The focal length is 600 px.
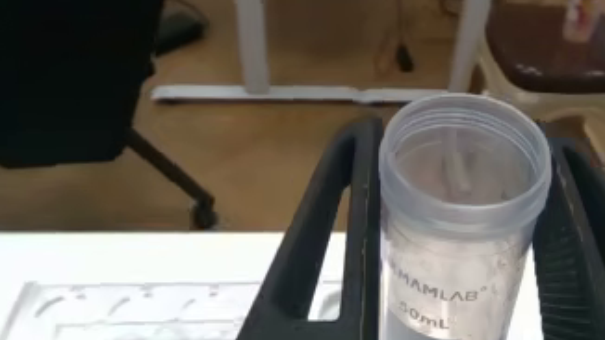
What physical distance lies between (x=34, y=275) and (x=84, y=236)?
4.2 centimetres

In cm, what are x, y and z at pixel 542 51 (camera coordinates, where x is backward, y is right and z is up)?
(-109.3, 45.9, 22.8)

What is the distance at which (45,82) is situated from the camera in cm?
91.4

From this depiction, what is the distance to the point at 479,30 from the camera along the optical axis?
1.55 m

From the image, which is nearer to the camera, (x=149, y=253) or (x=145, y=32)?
(x=149, y=253)

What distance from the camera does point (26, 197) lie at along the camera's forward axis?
5.069 ft

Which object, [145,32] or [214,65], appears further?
[214,65]

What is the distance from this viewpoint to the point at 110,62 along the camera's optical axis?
963mm

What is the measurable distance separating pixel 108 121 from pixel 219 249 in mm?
621

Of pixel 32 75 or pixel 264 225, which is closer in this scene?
pixel 32 75

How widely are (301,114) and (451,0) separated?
882 mm

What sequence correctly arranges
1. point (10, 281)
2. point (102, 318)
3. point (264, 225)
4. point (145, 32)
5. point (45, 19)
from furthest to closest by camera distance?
point (264, 225)
point (145, 32)
point (45, 19)
point (10, 281)
point (102, 318)

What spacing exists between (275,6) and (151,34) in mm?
1306

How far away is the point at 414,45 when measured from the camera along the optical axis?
6.555 ft

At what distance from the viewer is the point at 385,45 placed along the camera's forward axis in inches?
78.92

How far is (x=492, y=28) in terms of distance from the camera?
46.22 inches

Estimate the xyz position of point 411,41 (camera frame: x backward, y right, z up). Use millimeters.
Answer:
(-2018, 373, 436)

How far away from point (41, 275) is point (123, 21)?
58.5cm

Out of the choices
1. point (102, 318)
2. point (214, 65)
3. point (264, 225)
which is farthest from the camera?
point (214, 65)

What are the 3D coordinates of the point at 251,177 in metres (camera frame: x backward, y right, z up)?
(-1.567, -0.120, -0.018)

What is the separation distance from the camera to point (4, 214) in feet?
4.94

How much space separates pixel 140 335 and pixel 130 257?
13.1cm

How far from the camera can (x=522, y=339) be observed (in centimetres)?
38.0
